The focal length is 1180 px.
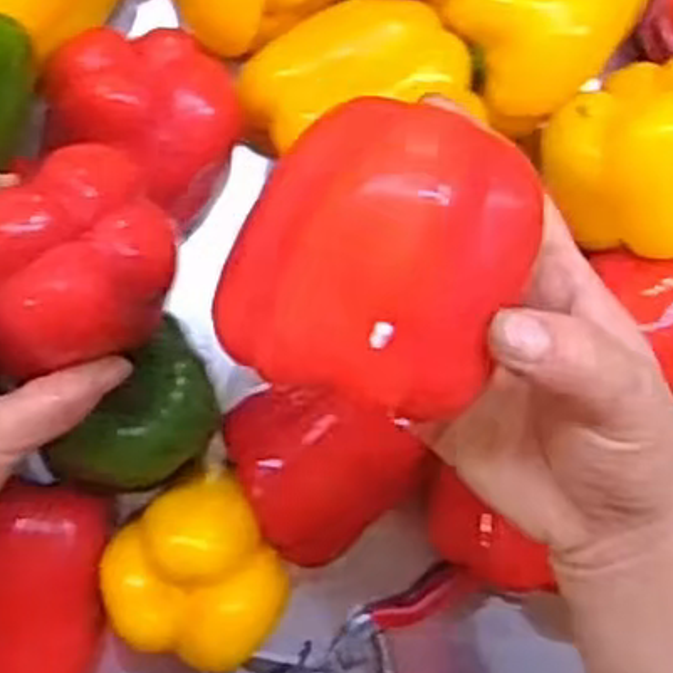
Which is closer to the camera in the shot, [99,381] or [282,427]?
[99,381]

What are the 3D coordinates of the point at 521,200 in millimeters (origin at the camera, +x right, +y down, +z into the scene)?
(51, -38, 325)

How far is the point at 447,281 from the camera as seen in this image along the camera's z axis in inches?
12.28

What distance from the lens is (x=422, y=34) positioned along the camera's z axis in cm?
51.2

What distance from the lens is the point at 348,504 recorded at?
510mm

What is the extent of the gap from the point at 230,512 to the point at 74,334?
0.118 meters

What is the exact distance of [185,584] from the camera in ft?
1.592

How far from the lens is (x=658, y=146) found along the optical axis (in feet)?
1.655

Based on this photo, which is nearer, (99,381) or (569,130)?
(99,381)

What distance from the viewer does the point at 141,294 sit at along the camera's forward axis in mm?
430

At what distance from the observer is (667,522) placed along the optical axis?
374 millimetres

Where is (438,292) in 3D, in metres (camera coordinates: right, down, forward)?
(0.027, -0.012, 0.313)

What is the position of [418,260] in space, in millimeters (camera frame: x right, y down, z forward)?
(21, -20, 304)

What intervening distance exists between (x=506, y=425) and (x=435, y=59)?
7.63 inches

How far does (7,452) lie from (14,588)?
0.092m

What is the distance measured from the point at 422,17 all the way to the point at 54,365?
0.732ft

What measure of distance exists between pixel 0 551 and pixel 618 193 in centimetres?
30.6

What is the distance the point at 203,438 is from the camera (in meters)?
0.518

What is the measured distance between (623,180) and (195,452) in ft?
0.725

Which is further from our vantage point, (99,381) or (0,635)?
(0,635)

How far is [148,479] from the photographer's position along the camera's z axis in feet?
1.651
